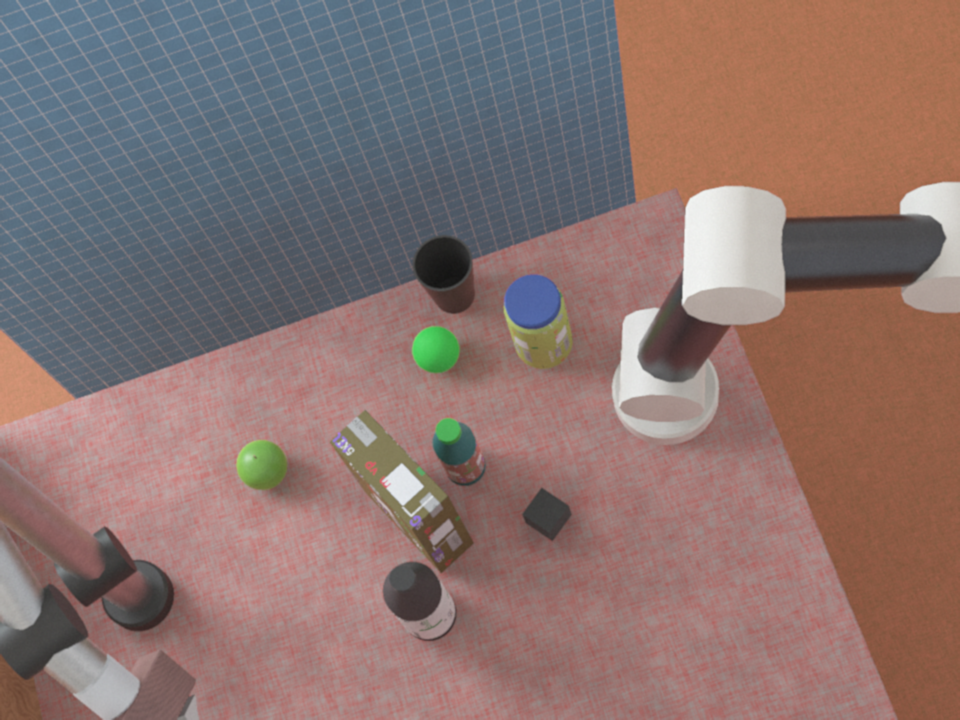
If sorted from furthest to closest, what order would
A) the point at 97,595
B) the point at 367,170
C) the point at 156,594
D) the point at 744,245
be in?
1. the point at 367,170
2. the point at 156,594
3. the point at 97,595
4. the point at 744,245

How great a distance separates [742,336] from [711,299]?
127.5 centimetres

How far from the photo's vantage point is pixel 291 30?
2157 millimetres

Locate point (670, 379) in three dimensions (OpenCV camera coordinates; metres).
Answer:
(0.228, 0.023, 2.000)

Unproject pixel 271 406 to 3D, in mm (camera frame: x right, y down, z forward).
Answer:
(-280, 62, 2246)

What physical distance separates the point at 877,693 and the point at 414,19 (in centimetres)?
104.4

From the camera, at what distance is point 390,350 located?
7.387 feet

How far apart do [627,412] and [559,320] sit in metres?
0.143

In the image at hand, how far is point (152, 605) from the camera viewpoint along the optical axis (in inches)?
83.96

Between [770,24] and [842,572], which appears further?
[770,24]

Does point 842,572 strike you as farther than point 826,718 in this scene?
Yes

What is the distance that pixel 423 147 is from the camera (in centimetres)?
252.4

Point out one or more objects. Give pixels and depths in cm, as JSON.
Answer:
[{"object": "ball", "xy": [435, 349], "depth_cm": 217.8}, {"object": "box", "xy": [403, 491], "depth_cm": 194.9}]

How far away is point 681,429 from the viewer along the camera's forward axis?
2.120 meters

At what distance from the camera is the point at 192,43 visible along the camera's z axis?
211.6 cm

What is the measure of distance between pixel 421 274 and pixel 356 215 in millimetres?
476

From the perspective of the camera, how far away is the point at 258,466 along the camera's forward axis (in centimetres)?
215.4

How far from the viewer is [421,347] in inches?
85.98
